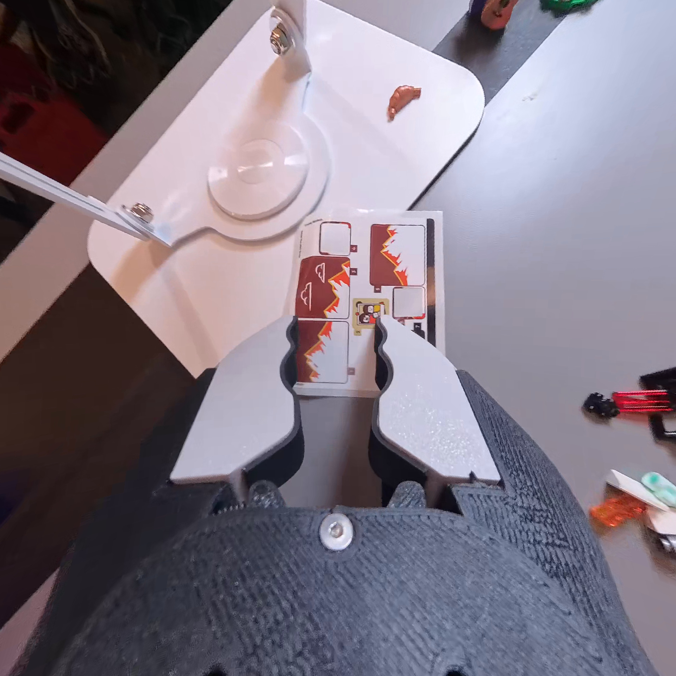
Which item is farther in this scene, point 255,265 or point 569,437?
point 255,265

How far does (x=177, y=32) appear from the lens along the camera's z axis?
1.05 metres

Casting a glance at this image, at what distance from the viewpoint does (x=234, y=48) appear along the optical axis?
0.642 feet

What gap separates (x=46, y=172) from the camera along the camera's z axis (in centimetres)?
109.4

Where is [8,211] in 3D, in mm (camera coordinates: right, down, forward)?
(-1419, -547, 1222)

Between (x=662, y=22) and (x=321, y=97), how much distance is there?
0.573ft

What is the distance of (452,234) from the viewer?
14.7 centimetres

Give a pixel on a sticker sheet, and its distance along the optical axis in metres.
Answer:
(366, 293), 0.149 metres

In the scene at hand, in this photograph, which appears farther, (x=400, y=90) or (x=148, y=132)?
(x=148, y=132)

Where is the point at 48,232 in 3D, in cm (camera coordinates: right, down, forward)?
(-21.1, -7.7, 20.6)

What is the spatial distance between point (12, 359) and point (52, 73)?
1804mm

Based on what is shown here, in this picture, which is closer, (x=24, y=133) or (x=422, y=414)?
(x=422, y=414)

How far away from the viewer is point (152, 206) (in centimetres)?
18.1

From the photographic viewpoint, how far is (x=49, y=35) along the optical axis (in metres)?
1.11

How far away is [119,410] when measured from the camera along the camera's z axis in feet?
0.57

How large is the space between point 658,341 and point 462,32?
0.19 meters

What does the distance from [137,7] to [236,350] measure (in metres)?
1.84

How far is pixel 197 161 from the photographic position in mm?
180
